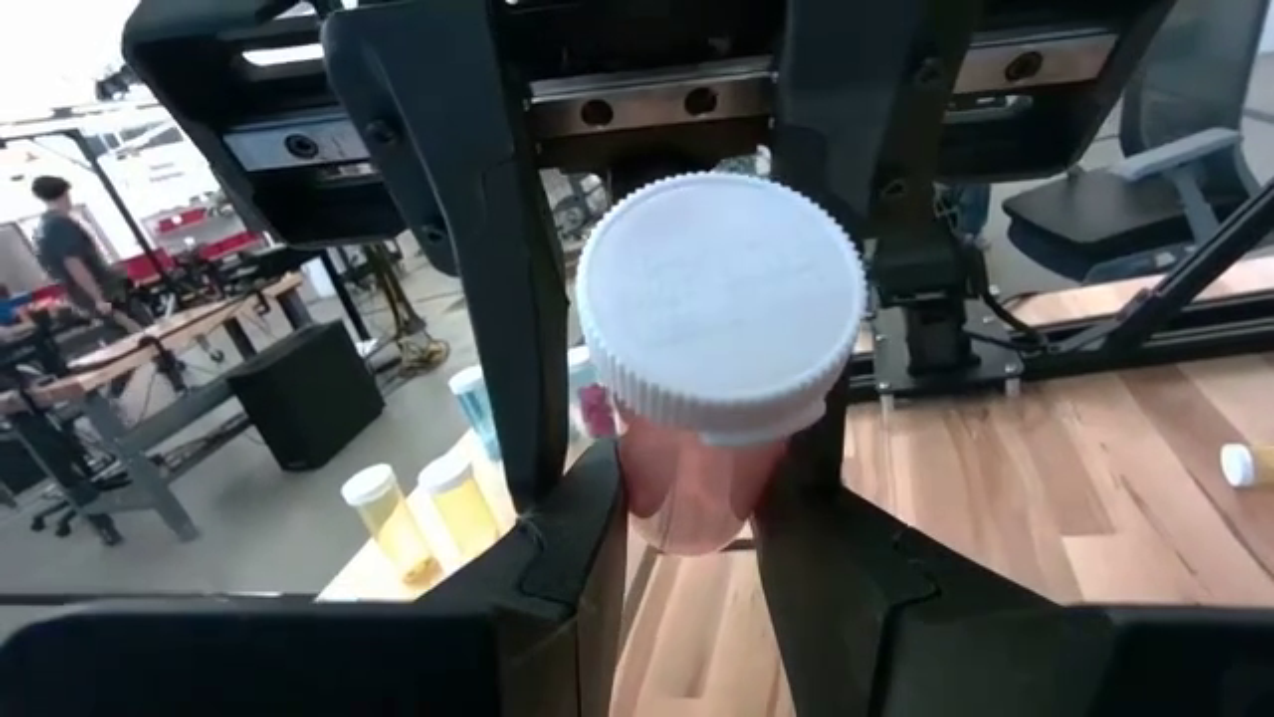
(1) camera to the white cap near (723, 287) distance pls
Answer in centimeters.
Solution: 5.9 centimeters
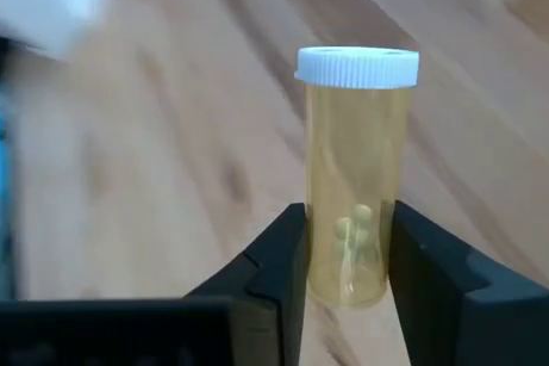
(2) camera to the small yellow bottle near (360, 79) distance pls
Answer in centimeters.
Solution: 7.8 centimeters
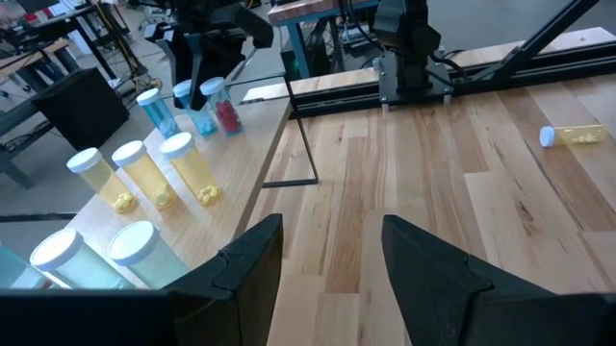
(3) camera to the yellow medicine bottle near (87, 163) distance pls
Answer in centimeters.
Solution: 26.7 centimeters
